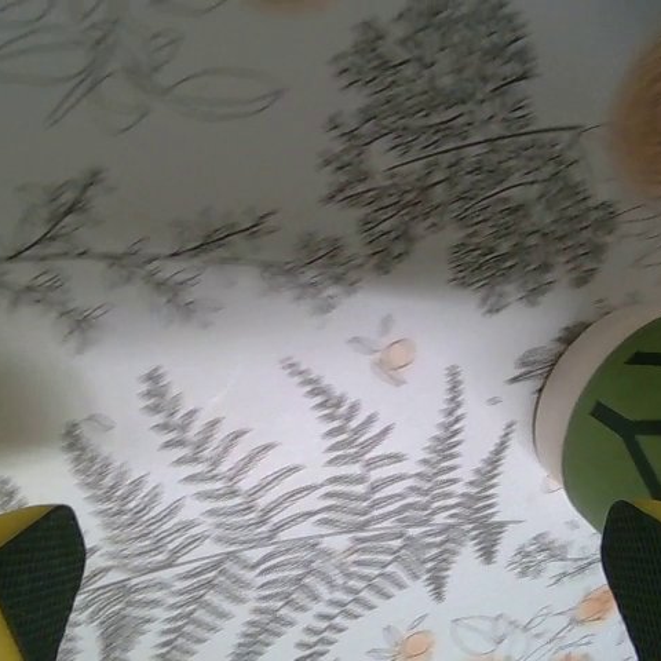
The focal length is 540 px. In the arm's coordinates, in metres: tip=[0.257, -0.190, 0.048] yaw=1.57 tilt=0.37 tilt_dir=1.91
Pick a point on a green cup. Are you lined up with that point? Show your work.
Green cup: pixel (652, 412)
Going straight down, the gripper lands at: (285, 431)
Offset right in the image ≈ 0.075 m
Offset up in the image ≈ 0.006 m
Image right, in the arm's axes = (cos(yaw), sin(yaw)) = (cos(1.57), sin(1.57)) = (0.001, 1.000)
Image up, in the arm's axes = (-sin(yaw), cos(yaw)) = (-1.000, 0.001)
Move = offset right × image right + offset up × image up = 0.075 × (0.001, 1.000) + 0.006 × (-1.000, 0.001) = (-0.006, 0.075) m
Target = tip + move = (0.257, -0.190) + (-0.006, 0.075) = (0.251, -0.115) m
Distance to move = √((-0.006)² + 0.075²) = 0.075 m
Lined up (within 0.02 m)? 0.075 ≥ 0.02, so no
